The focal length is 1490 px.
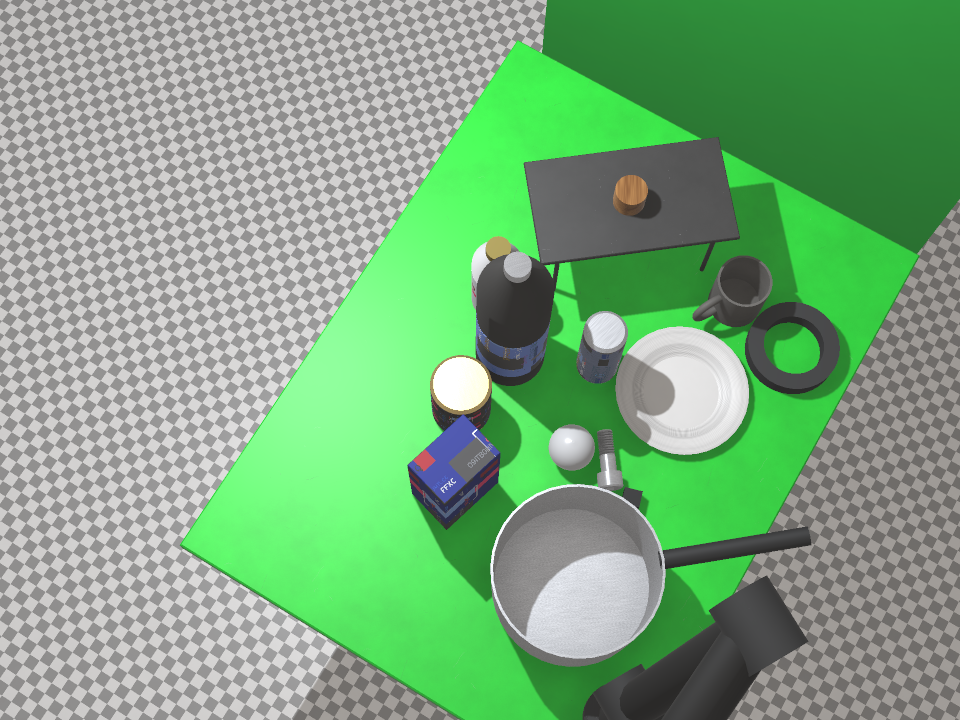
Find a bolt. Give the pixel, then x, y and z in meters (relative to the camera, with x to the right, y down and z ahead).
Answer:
(608, 463), at (0.158, 0.127, 1.830)

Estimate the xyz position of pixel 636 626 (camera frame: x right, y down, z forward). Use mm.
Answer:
(188, 320, 1791)

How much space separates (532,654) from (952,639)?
1.043m

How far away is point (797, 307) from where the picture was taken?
1894mm

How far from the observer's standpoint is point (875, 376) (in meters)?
2.643

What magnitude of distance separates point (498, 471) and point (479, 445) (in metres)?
0.095

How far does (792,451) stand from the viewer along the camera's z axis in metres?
1.862

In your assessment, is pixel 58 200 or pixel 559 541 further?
pixel 58 200

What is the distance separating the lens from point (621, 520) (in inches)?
70.82

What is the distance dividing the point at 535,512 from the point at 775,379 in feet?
1.140

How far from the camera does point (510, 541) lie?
71.70 inches

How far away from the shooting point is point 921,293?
2.691 meters

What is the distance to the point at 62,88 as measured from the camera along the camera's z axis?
2.802 m

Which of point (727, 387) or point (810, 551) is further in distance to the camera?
point (810, 551)

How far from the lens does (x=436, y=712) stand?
8.079 ft

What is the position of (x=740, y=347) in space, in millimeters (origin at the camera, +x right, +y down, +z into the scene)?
(333, -16, 1903)

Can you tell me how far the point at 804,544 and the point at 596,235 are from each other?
44.0 centimetres

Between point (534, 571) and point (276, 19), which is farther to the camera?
point (276, 19)
